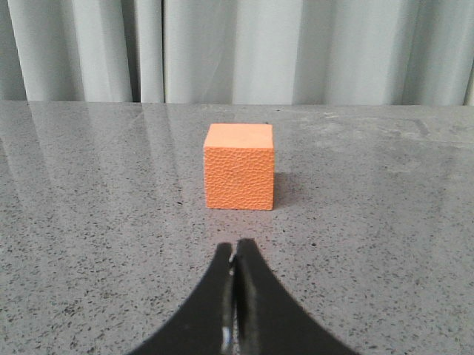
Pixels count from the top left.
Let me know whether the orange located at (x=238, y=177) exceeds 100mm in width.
No.
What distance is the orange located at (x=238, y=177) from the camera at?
Around 12.1in.
